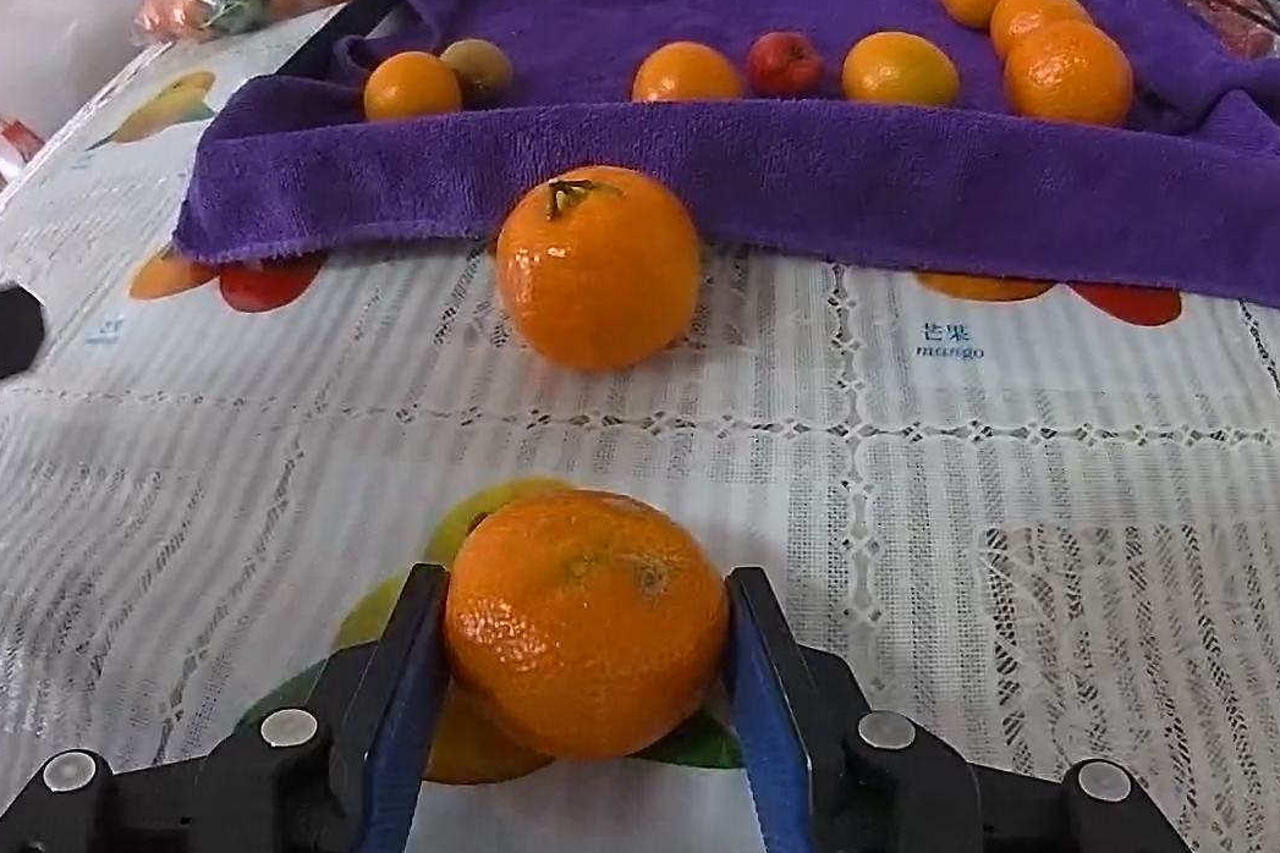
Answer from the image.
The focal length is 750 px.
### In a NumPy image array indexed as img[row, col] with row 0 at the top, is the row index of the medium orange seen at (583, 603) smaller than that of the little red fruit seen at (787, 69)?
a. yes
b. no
b.

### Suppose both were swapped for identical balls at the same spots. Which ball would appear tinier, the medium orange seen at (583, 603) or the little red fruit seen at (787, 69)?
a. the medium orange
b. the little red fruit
b.

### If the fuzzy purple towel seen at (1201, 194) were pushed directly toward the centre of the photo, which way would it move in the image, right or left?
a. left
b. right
a.

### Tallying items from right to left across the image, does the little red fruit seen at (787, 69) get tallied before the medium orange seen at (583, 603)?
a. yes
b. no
a.

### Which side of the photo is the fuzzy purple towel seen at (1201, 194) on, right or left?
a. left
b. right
b.

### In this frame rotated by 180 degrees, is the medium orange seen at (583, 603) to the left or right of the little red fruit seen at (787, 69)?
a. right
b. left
a.

